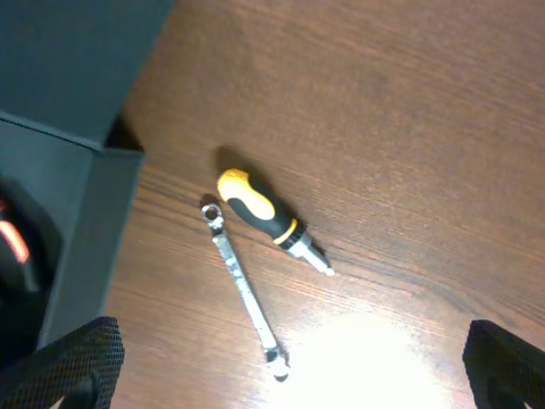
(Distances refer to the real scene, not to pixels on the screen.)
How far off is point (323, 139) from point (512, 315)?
9.30 inches

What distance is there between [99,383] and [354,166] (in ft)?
0.823

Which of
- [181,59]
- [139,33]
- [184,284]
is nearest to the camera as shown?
[139,33]

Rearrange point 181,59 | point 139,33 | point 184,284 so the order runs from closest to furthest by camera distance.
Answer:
point 139,33 < point 181,59 < point 184,284

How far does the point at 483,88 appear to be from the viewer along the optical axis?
29.4cm

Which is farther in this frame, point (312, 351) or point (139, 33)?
point (312, 351)

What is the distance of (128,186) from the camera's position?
0.908 feet

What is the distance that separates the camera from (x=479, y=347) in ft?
0.281

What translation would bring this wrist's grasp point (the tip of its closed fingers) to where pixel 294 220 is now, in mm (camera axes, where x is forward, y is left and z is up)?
(194, -13, 22)

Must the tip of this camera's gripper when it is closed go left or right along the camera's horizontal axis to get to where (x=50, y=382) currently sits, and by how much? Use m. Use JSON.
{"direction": "left", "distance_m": 0.047}

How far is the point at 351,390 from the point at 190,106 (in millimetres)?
283

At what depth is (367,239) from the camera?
31.0 centimetres

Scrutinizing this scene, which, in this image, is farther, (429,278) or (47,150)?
(429,278)

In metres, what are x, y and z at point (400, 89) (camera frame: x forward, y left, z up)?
(0.293, -0.104, 0.094)

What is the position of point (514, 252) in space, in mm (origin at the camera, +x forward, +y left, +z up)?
(314, -216, -43)

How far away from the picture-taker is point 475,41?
0.289 m

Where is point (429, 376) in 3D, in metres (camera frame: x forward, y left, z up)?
(0.328, -0.144, -0.158)

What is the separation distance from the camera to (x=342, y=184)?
0.303m

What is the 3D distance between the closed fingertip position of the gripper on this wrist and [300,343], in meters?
0.244

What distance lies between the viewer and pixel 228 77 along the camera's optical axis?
0.290 meters

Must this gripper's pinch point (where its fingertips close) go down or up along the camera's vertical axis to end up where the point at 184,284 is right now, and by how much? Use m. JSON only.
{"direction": "down", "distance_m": 0.032}

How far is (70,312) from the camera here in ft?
0.810

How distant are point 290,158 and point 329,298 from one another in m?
0.125

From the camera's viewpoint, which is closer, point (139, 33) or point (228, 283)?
point (139, 33)

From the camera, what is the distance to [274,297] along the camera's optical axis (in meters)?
0.316

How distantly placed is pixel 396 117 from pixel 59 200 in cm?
27.8

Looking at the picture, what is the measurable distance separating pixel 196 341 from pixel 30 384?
26.9 centimetres
